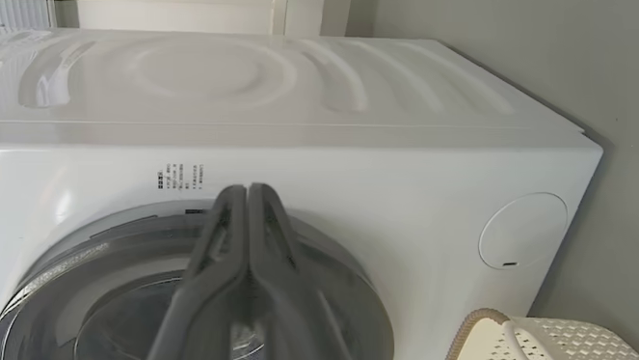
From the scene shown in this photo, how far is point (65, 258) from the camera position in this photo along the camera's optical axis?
0.420 meters

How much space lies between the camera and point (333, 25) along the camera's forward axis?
104.7 cm

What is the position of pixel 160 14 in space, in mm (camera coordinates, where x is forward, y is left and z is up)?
(981, 351, 367)

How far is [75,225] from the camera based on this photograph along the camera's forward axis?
0.435 metres

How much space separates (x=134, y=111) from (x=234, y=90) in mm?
112

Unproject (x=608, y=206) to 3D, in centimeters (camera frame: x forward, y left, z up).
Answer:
(55.9, -30.0, -2.4)

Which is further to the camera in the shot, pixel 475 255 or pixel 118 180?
pixel 475 255

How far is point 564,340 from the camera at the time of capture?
489 mm

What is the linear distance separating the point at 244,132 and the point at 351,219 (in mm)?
147

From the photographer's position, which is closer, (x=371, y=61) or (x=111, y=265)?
(x=111, y=265)

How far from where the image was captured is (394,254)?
0.547 meters

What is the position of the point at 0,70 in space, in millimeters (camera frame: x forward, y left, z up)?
(471, 359, 120)

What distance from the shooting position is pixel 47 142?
38.6 cm

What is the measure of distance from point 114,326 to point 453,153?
1.377 ft

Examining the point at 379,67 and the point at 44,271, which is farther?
the point at 379,67

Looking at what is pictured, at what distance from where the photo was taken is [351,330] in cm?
52.0

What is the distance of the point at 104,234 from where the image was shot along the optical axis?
16.54 inches

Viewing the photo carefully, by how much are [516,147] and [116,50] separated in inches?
17.76

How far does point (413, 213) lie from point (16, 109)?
413 millimetres

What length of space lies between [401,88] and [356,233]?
0.551 ft

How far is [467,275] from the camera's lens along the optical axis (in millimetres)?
592
